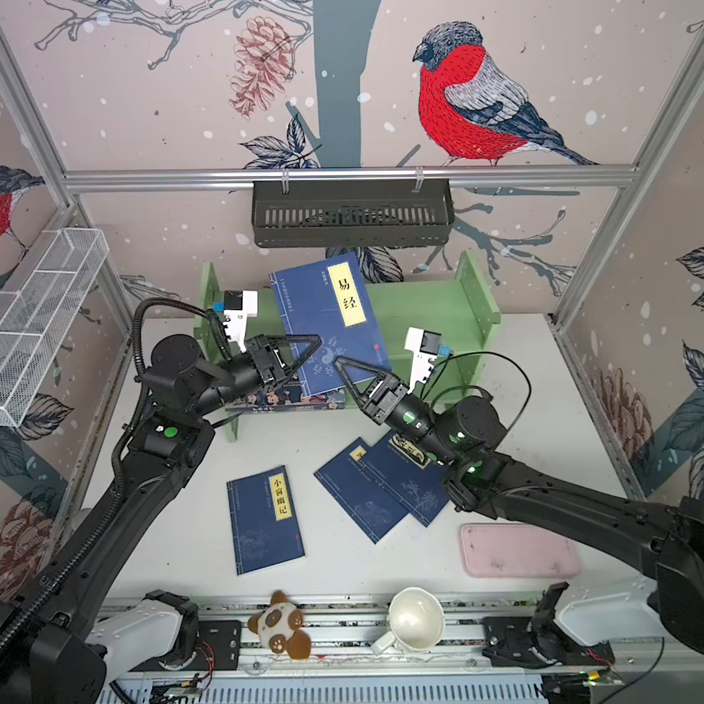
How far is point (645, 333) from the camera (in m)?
0.93
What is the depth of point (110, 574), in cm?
44.8
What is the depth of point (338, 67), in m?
0.82
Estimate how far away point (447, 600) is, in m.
0.81
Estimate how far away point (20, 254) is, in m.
0.86
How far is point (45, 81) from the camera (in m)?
0.81
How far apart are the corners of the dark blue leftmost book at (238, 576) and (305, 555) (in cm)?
12.6
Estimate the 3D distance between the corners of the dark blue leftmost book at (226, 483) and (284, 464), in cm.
12.2
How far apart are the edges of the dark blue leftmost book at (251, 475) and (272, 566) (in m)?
0.18
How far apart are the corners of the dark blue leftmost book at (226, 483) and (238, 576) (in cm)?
17.8
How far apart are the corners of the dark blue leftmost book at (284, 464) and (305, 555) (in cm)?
18.0
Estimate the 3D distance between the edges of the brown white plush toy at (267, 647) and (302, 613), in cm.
7.1
